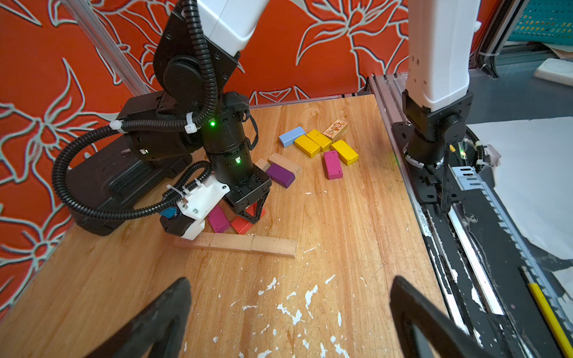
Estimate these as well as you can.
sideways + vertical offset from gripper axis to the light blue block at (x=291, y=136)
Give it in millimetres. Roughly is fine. 4 mm right, then 58 mm down
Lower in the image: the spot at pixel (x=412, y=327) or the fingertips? the spot at pixel (x=412, y=327)
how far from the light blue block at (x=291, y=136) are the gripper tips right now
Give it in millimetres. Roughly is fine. 414 mm
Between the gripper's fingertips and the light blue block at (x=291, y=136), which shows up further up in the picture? the light blue block at (x=291, y=136)
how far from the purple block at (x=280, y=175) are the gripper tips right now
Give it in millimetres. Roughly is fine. 329 mm
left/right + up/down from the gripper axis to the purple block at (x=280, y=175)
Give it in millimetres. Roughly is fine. 19 mm left, then 107 mm down
